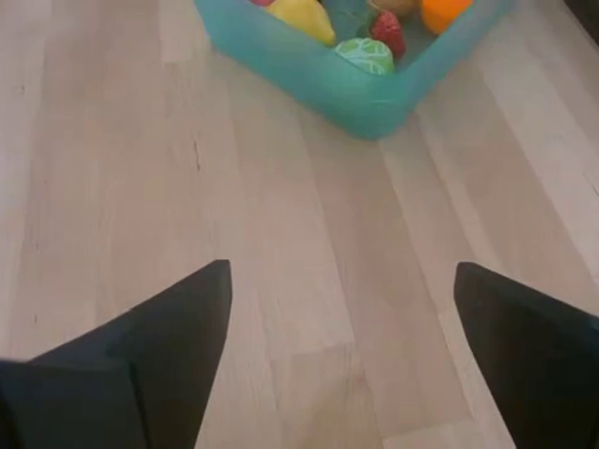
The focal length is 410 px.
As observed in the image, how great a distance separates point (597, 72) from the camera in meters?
0.299

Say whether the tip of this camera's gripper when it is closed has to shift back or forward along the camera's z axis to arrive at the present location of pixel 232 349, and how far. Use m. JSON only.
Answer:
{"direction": "forward", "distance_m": 0.110}

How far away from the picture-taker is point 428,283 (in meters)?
0.233

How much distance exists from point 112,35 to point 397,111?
24.7 cm

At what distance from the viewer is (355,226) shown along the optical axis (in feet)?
0.822

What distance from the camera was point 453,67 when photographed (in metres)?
0.307

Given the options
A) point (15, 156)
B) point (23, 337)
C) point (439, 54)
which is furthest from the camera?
point (15, 156)

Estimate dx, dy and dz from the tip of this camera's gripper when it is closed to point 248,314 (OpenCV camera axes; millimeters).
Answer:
(-40, 33, 119)

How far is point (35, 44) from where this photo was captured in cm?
33.2

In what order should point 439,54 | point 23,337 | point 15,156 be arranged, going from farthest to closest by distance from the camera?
point 15,156 → point 439,54 → point 23,337

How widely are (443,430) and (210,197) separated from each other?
187 millimetres

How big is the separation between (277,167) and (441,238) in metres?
0.114

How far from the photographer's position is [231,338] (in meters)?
0.222

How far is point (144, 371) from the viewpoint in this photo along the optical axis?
0.064m

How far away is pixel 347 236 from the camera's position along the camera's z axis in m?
0.248

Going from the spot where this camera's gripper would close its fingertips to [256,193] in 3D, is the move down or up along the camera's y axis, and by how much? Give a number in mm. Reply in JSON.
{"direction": "up", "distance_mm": 37}

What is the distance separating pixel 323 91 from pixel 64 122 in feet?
0.624

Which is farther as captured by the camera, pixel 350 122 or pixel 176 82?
pixel 176 82

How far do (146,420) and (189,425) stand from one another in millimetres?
20

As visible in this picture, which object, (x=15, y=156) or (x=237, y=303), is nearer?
(x=237, y=303)

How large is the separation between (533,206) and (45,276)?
303 millimetres

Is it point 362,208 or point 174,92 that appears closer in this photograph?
point 362,208

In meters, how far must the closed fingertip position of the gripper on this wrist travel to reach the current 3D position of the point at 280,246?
0.139

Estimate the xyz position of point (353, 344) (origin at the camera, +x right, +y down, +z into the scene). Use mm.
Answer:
(29, 65, 219)

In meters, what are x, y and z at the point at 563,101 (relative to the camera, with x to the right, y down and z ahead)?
(0.192, -0.089, 0.289)

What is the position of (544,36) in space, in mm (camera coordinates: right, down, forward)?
(197, -151, 318)

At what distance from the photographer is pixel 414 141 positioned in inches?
10.93
